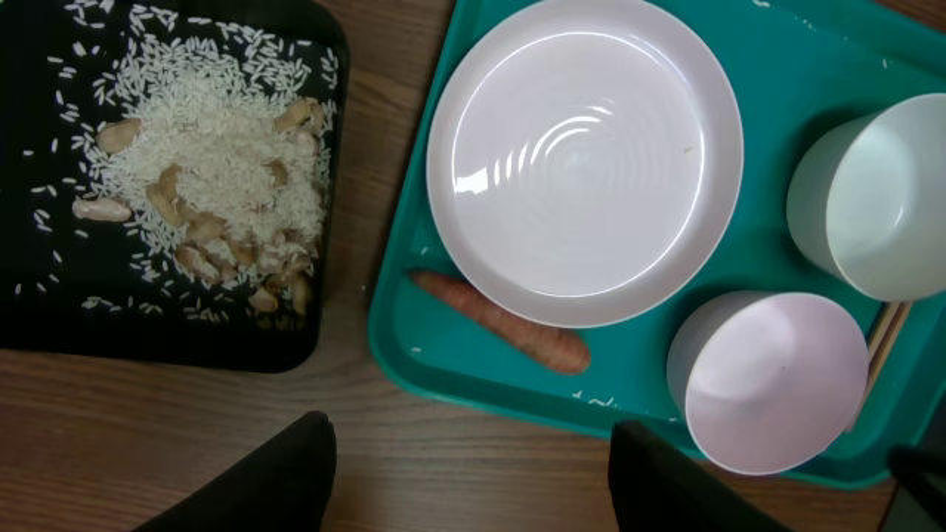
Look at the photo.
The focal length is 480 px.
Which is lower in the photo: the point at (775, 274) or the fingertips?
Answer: the fingertips
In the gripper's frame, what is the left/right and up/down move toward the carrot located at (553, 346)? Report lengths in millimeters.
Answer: 48 millimeters to the right; 98 millimeters down
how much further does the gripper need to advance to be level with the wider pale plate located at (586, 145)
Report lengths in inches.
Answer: approx. 8.6 inches
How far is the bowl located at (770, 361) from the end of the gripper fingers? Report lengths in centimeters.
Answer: approx. 31.7 centimeters
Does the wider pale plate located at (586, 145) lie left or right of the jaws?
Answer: right
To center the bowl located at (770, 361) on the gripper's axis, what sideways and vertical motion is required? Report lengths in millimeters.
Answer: 207 millimeters to the right; 133 millimeters down
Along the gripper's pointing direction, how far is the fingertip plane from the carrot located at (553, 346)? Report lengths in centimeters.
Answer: approx. 16.8 centimeters
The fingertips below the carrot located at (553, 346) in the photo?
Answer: yes
